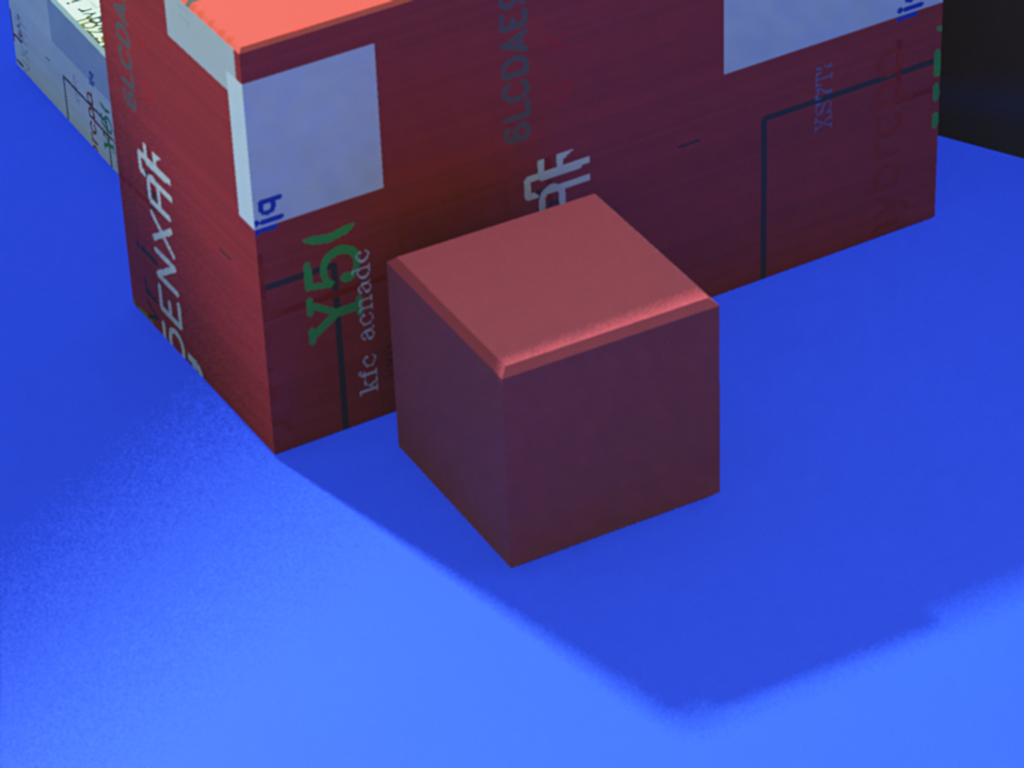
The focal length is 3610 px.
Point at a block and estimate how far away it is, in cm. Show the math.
Location: (556, 378)
Edges: (509, 221), (609, 532)
Size in pixels = √((609 − 509)² + (532 − 221)²) = 327 px
Actual size ≈ 6.2 cm
Depth = focal length × actual size ÷ size in pixels = 3610 × 6.2 ÷ 327 = 68.4 cm
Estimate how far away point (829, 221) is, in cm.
75.6
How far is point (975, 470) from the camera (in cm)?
69.7
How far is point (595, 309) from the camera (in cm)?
66.5
